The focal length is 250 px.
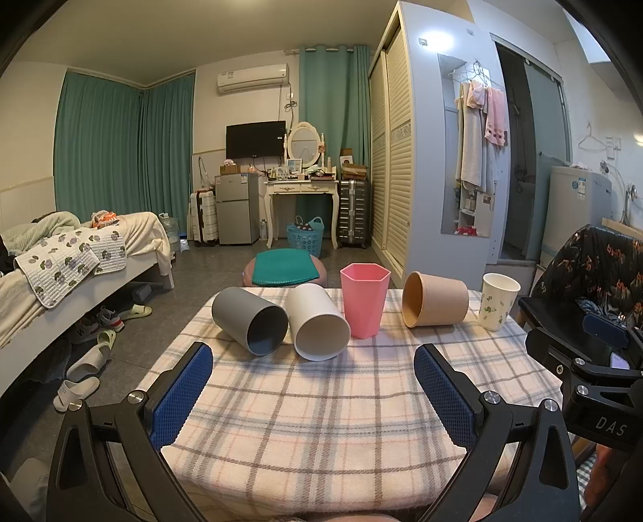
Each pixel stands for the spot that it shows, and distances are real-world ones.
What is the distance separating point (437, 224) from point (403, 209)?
31.0 cm

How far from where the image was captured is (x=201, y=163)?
2.758 metres

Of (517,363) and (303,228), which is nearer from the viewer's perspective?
(517,363)

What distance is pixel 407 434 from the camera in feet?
0.626

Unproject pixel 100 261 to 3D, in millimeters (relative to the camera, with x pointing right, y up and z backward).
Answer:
(-1079, 70, -915)

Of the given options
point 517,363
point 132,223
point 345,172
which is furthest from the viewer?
point 345,172

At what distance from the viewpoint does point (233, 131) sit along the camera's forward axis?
2.513m

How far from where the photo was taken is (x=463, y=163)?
1137 mm

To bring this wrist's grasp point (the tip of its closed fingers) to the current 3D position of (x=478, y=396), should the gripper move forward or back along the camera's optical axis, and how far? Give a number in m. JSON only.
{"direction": "back", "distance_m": 0.067}

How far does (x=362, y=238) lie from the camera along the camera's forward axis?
8.336ft

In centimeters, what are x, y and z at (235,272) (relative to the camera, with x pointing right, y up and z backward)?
(-63.4, 2.4, -198.8)

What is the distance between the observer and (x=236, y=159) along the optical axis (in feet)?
8.751

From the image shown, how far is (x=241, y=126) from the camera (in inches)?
97.94

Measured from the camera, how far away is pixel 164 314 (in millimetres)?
1340

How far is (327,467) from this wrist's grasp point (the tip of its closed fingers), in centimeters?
13.7

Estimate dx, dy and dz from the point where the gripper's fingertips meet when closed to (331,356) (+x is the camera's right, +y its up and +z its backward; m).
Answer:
(0.025, -0.070, -0.178)

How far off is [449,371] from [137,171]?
403.8 cm

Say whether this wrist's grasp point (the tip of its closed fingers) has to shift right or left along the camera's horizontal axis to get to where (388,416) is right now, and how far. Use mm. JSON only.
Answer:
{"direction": "right", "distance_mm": 79}

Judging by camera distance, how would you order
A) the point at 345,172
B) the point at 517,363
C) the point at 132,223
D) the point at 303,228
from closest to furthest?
the point at 517,363
the point at 132,223
the point at 303,228
the point at 345,172

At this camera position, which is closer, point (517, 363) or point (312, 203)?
point (517, 363)

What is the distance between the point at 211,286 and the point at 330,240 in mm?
1485

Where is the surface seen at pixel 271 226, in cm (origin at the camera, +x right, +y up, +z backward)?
(-43.8, 53.2, -263.0)

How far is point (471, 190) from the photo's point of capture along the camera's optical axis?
1189 millimetres

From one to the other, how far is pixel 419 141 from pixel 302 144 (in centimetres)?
172.1

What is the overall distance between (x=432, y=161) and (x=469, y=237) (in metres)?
0.534

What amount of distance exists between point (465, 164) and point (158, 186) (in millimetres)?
3648
